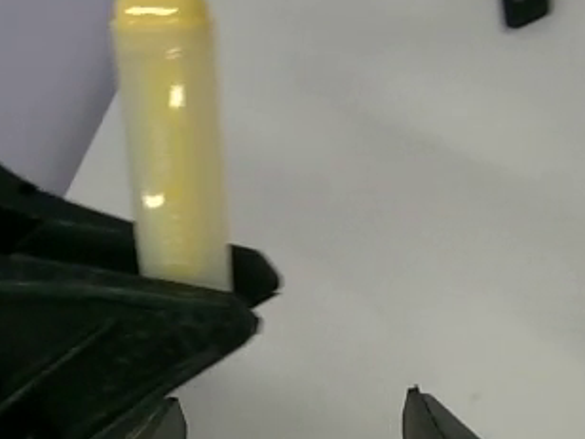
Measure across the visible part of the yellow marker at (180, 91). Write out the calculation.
Real span ≈ 2.1 cm
Edges: (120, 97), (214, 88)
Span in pixels = √((214 − 120)² + (97 − 88)²) = 94 px
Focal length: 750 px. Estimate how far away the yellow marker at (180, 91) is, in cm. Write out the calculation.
Distance from the camera = focal length × real span ÷ span in pixels = 750 × 2.1 ÷ 94 = 16.8 cm
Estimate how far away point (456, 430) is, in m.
0.12
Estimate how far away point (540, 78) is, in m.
0.34
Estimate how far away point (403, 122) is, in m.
0.39
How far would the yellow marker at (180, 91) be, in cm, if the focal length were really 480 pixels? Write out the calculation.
Distance from the camera = focal length × real span ÷ span in pixels = 480 × 2.1 ÷ 94 = 10.7 cm
